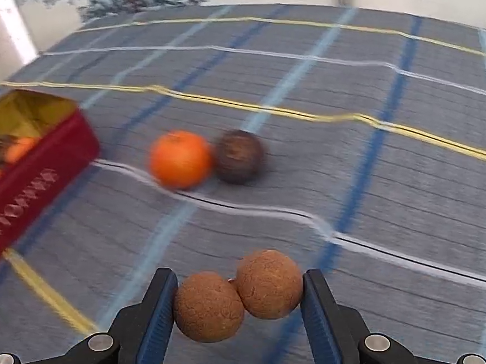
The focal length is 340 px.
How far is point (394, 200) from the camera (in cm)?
20.0
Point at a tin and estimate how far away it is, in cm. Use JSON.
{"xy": [2, 200], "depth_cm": 21.6}
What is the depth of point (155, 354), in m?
0.085
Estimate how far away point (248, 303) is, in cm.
11.2
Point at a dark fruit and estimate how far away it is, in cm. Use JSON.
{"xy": [240, 156], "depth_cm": 22.2}
